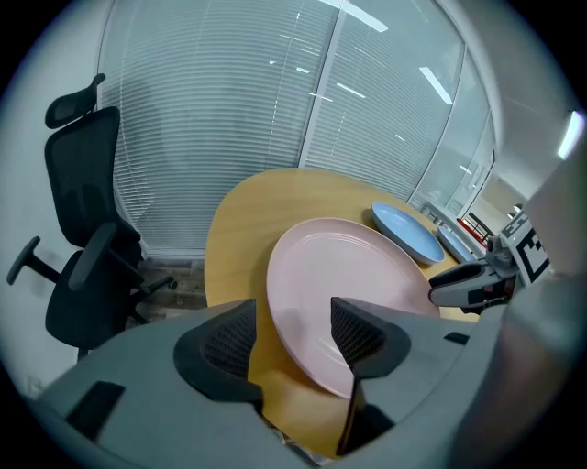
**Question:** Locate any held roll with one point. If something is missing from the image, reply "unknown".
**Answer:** unknown

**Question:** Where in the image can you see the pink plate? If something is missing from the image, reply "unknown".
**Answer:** x=348, y=274

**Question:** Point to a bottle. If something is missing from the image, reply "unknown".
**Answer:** unknown

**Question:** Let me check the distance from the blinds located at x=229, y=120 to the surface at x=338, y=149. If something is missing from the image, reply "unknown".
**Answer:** 57.2 cm.

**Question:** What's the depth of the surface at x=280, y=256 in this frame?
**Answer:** 14.0 cm.

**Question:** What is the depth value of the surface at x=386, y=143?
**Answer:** 70.1 cm.

